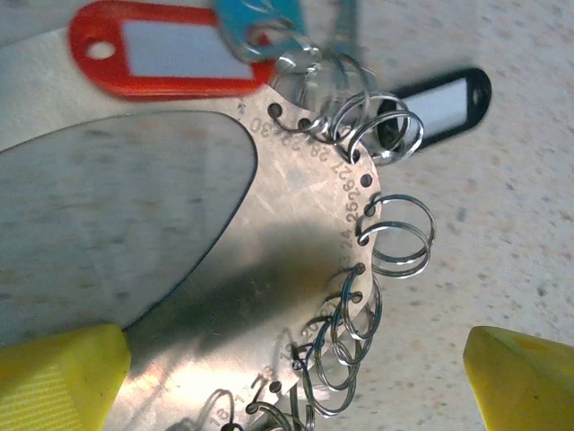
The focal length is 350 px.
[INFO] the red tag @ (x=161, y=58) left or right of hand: left
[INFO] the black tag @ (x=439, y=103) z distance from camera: 118mm
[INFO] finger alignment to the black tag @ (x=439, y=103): 50mm to the right, 53mm up
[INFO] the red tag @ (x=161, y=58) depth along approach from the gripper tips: 25mm
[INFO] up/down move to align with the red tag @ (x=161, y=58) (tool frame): 68mm up
